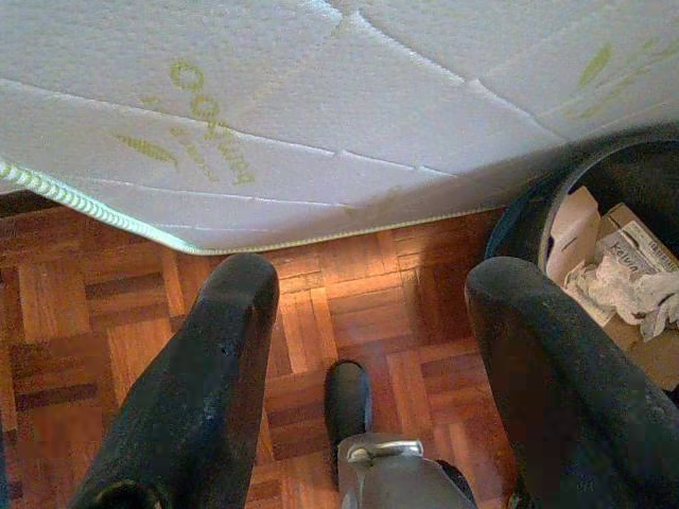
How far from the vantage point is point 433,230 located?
0.687 m

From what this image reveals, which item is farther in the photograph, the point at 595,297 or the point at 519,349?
the point at 595,297

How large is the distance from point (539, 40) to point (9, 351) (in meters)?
0.783

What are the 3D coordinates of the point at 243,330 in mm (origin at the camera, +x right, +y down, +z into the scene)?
(-16, 12, 70)

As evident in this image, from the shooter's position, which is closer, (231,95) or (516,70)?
(231,95)

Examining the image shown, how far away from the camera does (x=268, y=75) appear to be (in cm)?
20.1

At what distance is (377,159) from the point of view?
0.348m

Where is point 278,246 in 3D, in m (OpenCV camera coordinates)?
(-0.098, -0.011, 0.656)

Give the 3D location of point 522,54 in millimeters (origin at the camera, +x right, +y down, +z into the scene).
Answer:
(96, -107, 231)

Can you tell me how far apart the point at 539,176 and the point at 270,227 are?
34.1cm

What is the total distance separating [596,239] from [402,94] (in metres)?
0.458

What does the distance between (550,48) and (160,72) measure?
0.197 m

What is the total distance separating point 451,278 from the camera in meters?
0.685

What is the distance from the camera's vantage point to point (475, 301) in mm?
99

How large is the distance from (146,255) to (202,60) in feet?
1.809

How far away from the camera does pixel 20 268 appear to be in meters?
0.660

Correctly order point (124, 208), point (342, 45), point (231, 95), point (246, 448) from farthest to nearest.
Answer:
point (124, 208), point (231, 95), point (342, 45), point (246, 448)

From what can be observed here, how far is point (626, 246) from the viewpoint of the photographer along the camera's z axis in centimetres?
55.7

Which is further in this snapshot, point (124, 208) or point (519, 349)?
point (124, 208)

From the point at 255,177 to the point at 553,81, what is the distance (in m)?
0.216

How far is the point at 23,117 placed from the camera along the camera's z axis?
19.7 cm

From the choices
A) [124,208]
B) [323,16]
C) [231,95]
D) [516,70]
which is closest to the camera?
[323,16]

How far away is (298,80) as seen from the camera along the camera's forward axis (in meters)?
0.210
